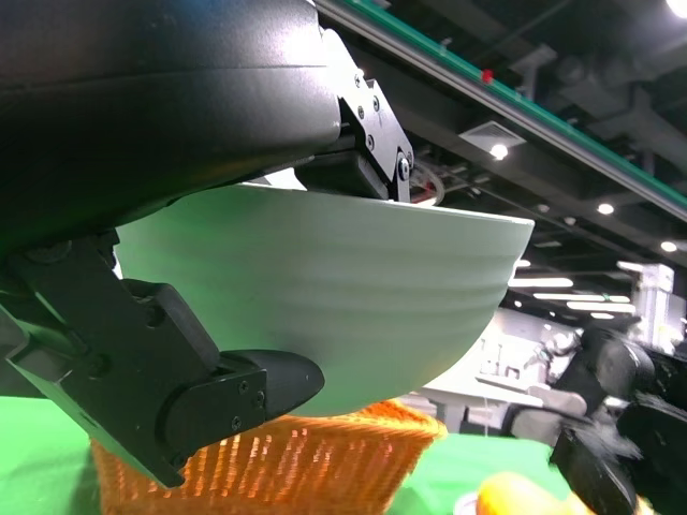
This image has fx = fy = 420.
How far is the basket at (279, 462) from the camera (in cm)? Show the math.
Real span ≈ 23.7 cm
Edges: (101, 497), (422, 452)
Apparent span = √((422 - 101)² + (497 - 452)²) = 324 px
Distance from the camera = focal length × real span / apparent span = 420 × 23.7 / 324 = 30.7 cm
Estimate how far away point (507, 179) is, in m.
4.563
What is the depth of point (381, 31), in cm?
298.4
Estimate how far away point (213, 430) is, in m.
0.084
